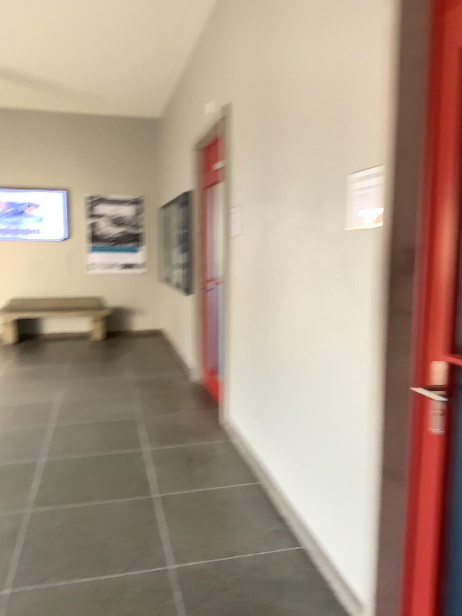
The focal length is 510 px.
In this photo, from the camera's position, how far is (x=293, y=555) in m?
2.35

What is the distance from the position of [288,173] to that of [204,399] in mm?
2557

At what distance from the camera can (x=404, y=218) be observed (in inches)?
65.2

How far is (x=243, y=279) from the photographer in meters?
3.60

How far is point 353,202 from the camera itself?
1974 mm

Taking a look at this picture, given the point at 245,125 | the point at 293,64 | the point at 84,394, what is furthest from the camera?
the point at 84,394

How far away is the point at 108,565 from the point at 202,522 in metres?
0.53

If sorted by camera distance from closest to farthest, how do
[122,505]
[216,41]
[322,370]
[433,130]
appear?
1. [433,130]
2. [322,370]
3. [122,505]
4. [216,41]

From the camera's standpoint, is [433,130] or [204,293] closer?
[433,130]

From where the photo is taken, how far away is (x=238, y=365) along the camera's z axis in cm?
374

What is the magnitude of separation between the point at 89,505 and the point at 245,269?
176cm

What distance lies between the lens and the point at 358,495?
1990 millimetres

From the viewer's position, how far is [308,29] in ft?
7.82

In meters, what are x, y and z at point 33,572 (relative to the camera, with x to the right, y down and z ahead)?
(-0.87, 1.16, 2.23)

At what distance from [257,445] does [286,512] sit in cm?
61

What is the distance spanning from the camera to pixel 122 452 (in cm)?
348

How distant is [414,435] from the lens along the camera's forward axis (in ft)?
5.64

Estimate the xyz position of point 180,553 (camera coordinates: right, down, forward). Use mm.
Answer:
(-239, 1145, 2367)

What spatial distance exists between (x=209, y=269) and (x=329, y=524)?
2.95 m

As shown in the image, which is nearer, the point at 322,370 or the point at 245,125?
the point at 322,370

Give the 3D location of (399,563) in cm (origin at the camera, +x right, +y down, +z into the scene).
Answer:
(60, 91, 182)

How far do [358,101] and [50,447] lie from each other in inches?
117
